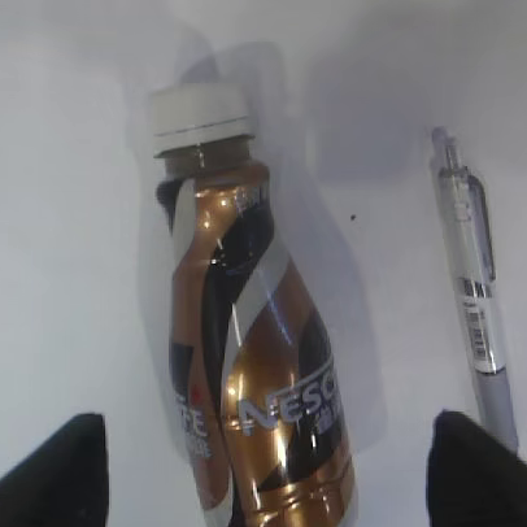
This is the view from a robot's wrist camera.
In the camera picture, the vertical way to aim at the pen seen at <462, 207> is up.
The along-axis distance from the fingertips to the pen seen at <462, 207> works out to 13.3 cm.
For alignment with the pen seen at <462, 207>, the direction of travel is right.
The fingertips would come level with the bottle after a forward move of 7.5 cm.
